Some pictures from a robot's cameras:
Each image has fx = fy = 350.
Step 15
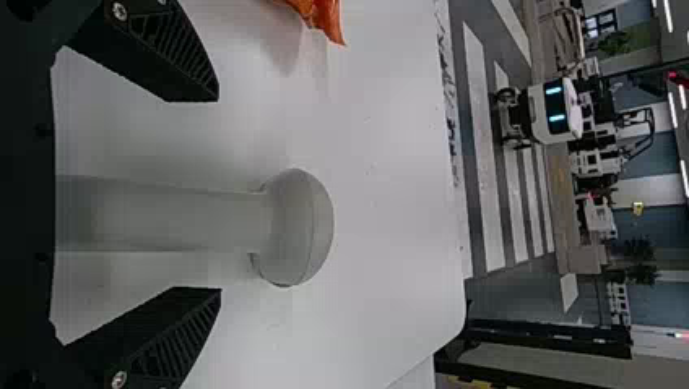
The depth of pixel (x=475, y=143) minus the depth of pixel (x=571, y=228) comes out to -11ft.
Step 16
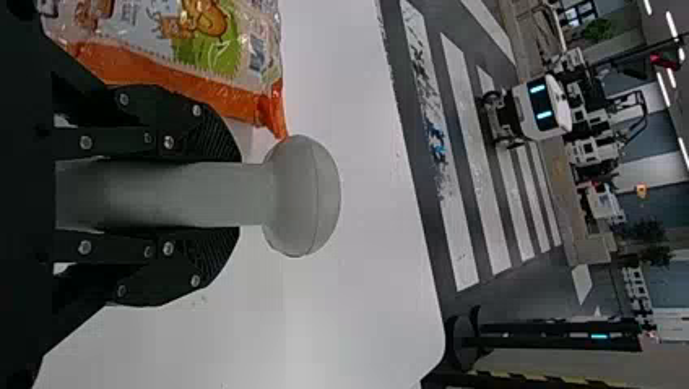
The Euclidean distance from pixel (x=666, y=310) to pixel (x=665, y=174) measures 15ft.
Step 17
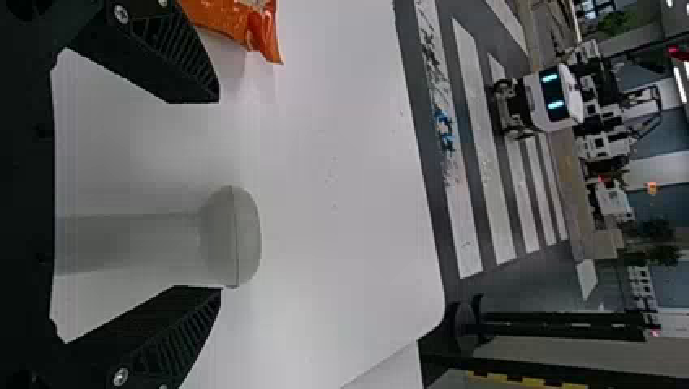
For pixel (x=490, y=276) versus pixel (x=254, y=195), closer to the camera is pixel (x=254, y=195).
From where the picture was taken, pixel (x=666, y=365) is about 6ft away.
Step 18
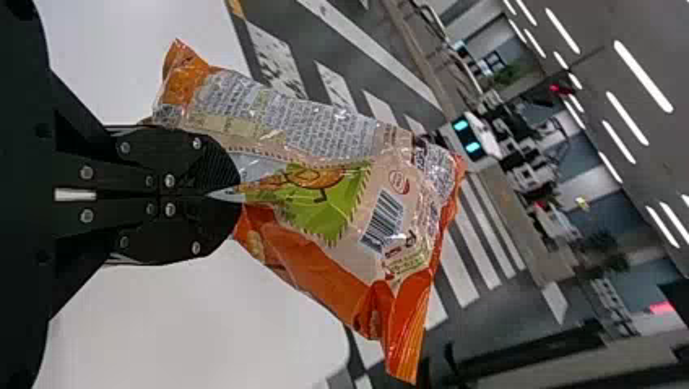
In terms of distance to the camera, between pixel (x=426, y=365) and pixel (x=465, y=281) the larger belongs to pixel (x=465, y=281).
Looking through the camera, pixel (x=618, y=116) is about 24ft away.
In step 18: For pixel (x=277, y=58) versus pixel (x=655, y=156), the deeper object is pixel (x=655, y=156).
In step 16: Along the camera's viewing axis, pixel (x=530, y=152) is 17ft out.
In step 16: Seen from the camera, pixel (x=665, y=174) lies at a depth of 38ft.
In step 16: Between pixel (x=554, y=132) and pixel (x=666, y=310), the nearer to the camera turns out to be pixel (x=554, y=132).
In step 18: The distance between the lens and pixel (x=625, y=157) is 30ft.
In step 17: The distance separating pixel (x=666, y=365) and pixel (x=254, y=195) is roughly 8ft.
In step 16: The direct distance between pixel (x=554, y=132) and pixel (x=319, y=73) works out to 12ft.
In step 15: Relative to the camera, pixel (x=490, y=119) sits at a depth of 11ft.
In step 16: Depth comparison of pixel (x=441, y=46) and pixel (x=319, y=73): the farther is pixel (x=441, y=46).
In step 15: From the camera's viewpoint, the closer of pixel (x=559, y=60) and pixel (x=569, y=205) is pixel (x=569, y=205).
